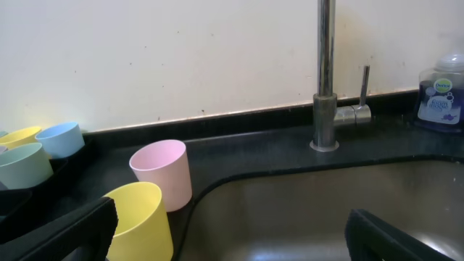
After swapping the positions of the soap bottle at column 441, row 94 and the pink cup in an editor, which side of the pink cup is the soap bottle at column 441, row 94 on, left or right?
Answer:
left
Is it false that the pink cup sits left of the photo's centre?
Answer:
no
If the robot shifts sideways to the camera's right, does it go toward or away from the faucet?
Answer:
toward
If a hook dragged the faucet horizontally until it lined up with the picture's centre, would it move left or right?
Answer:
left
